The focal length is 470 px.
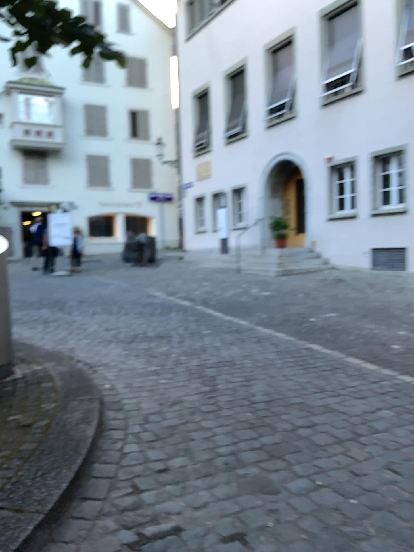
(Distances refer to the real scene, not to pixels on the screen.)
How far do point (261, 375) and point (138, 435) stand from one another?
1689 mm

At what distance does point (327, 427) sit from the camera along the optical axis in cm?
315

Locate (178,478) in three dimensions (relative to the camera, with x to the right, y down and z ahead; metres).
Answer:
(-0.14, 1.07, 2.40)

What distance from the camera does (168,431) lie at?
2963 mm

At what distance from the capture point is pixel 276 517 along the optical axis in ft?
6.88

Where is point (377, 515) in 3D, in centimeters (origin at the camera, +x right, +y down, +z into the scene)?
(79, 113, 216)

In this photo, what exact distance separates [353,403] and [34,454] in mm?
2378

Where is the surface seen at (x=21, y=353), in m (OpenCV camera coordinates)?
(-1.67, 0.76, 4.25)

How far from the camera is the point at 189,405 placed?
3.44m

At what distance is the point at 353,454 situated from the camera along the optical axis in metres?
2.74

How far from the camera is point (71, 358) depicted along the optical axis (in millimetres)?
4277

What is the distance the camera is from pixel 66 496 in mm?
2129

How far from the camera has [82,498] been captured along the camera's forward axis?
84.6 inches

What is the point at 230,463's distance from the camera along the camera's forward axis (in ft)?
8.48

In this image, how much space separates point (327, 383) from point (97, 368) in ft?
6.63
